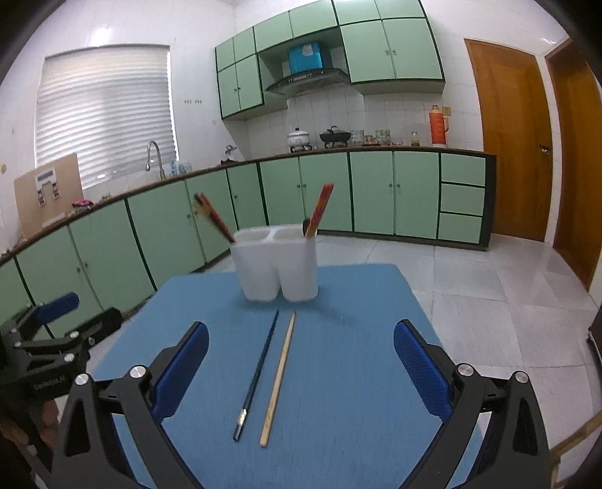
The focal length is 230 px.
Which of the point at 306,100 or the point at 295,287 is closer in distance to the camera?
the point at 295,287

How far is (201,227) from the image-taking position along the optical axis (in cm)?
166.9

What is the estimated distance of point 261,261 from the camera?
384 mm

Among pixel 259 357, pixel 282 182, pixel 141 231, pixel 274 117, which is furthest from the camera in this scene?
pixel 274 117

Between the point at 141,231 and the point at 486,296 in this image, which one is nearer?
the point at 486,296

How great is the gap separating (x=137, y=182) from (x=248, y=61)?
167.0 centimetres

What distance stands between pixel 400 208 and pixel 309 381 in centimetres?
170.9

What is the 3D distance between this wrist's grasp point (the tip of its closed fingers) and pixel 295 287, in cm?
27.1

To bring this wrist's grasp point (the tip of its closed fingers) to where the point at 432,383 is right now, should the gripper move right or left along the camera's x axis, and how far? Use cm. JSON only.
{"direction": "right", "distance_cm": 4.9}

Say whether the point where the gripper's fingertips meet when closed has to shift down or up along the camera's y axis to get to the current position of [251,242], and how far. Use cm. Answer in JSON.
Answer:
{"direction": "up", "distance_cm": 5.8}

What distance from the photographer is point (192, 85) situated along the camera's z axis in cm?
177.1

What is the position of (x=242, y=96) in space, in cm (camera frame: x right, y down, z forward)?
(-62.2, -170.0, 198.2)

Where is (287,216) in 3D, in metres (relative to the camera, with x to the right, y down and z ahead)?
(-0.133, -0.395, 2.264)

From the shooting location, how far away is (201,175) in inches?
62.87

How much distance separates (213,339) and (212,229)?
1.579m

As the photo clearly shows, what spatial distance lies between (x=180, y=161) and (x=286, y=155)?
105.2 centimetres

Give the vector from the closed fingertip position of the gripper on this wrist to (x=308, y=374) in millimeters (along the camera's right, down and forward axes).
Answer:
(9, 113, 135)

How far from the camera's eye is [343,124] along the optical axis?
6.831ft

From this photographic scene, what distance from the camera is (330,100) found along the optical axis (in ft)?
6.614

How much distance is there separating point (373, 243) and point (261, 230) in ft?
5.159

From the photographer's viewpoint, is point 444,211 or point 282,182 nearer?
point 444,211

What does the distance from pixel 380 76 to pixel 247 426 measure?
81.82 inches

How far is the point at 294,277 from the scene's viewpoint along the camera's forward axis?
0.389m

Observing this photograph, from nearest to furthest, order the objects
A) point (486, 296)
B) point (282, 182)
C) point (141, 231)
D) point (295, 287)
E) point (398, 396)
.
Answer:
point (398, 396)
point (295, 287)
point (486, 296)
point (141, 231)
point (282, 182)

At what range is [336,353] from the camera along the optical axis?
0.961 feet

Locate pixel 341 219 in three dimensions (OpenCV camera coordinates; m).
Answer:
(0.354, -0.324, 1.993)

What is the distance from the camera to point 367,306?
14.76 inches
